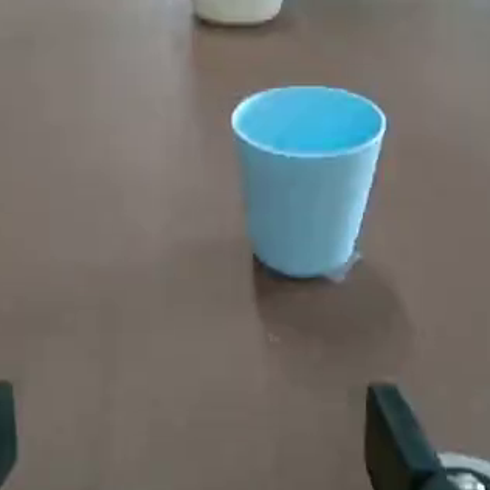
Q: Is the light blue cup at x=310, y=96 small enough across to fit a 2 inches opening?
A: no
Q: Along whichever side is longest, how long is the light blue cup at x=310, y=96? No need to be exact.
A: End to end, the light blue cup at x=310, y=96 spans about 4 inches.
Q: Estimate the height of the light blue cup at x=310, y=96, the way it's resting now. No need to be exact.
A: The light blue cup at x=310, y=96 rises 3 inches from the table.
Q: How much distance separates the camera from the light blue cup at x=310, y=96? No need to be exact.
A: The light blue cup at x=310, y=96 has a depth from the camera of 13 inches.
